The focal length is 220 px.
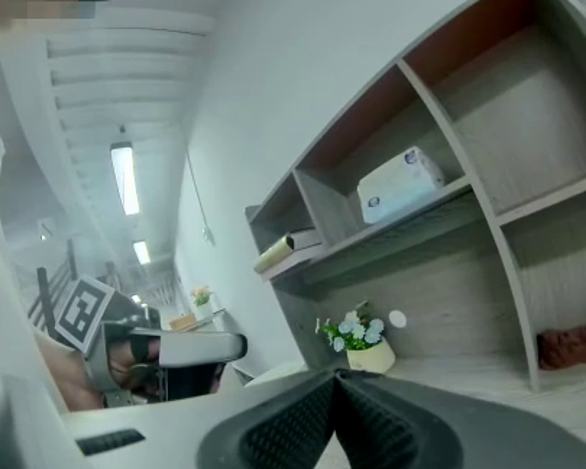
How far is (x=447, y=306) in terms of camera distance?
0.37m

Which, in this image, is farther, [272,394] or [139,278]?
[139,278]

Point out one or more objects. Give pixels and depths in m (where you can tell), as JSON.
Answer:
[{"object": "dark red cloth", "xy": [576, 342]}, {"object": "pack", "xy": [402, 183], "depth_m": 0.324}]

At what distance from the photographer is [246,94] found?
0.92 meters

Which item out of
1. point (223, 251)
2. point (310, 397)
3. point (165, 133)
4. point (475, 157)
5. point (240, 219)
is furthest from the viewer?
point (165, 133)

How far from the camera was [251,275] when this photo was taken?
1.20 metres

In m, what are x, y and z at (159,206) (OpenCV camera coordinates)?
(-1.917, -0.429, 3.025)

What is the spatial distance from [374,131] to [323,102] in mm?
215

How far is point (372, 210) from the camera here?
0.36 m

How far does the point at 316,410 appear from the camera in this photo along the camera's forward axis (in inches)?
2.89

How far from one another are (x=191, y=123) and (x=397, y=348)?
2.06 meters

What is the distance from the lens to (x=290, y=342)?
1.00 meters

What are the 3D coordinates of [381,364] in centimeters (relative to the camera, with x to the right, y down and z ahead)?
(21.3, 32.4, 45.7)

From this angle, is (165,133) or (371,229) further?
(165,133)

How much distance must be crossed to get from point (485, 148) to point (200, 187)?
5.825 feet

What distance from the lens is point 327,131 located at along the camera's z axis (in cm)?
41.0

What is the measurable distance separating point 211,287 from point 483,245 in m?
2.12

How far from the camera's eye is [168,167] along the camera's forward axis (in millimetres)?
2498
